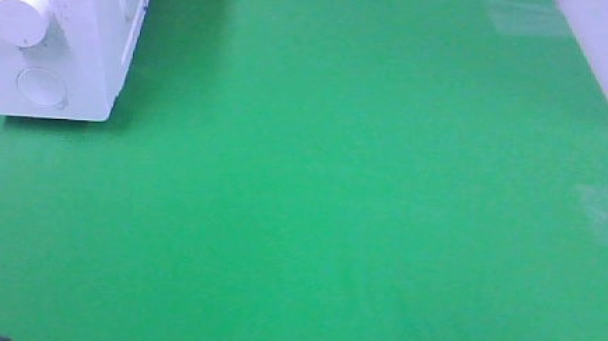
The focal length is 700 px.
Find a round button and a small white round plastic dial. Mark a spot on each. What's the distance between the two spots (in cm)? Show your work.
Round button: at (39, 84), depth ≈ 49.1 cm
Small white round plastic dial: at (21, 14), depth ≈ 43.8 cm
Difference across the image ≈ 3.4 cm
Depth difference = 49.1 − 43.8 = 5.3 cm
Straight-line distance = √(difference across the image² + depth difference²) = √(3.4² + 5.3²) = 6.3 cm
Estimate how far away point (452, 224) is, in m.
0.471
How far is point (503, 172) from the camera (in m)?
0.506
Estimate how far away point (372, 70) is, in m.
0.587
